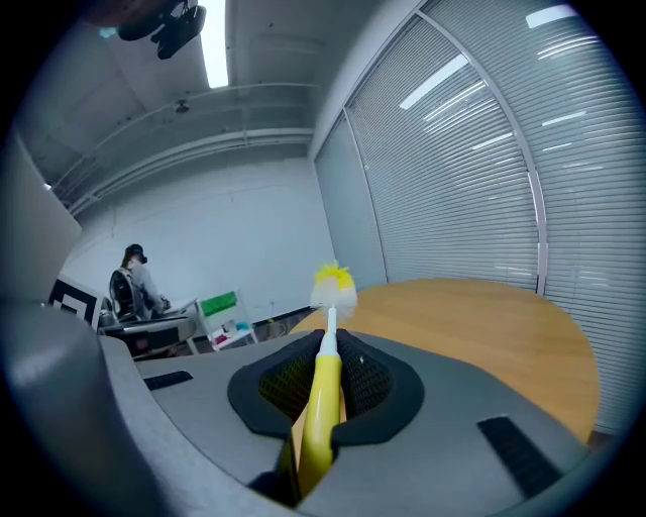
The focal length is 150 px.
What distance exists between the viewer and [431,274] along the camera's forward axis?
0.873 meters

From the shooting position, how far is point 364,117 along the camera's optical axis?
0.990m

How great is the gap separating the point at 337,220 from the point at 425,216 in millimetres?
1215

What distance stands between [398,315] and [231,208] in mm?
2449

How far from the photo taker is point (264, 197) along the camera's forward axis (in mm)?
2135

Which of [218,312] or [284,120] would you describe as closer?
[218,312]

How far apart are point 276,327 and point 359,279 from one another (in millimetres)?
1379

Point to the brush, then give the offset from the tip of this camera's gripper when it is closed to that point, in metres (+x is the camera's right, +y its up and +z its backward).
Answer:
[333, 285], offset (0.012, 0.018, -0.075)

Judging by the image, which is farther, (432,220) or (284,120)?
(284,120)

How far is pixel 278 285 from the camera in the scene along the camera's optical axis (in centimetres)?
222.4

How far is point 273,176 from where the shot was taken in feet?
7.098

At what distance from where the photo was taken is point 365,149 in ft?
3.663

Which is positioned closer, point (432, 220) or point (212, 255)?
point (432, 220)

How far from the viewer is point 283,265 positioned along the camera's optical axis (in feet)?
7.328

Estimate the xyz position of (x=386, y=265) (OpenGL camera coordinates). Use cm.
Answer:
(48.8, -7.3, -127.4)

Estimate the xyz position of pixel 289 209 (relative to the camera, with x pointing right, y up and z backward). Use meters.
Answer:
(-0.619, 0.721, -2.236)

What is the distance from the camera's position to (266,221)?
7.053ft

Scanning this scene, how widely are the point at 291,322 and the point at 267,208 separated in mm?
1733
